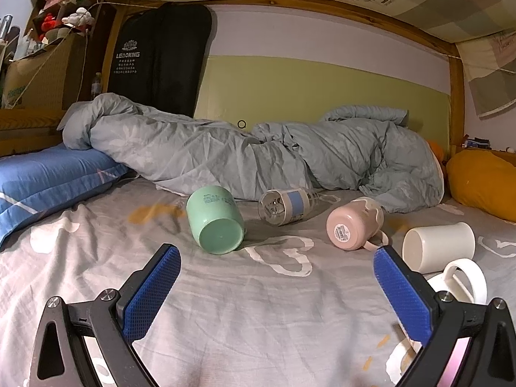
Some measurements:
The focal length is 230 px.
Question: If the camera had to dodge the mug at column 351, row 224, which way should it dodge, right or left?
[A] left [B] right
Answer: A

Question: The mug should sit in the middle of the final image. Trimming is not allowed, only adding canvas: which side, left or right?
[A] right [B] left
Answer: A

